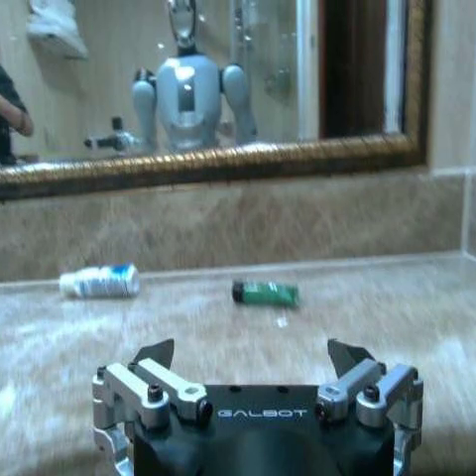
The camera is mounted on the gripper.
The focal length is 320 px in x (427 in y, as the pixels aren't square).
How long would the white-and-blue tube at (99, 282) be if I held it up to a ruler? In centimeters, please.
about 14.7 centimeters
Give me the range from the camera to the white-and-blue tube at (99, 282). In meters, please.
about 0.553 meters
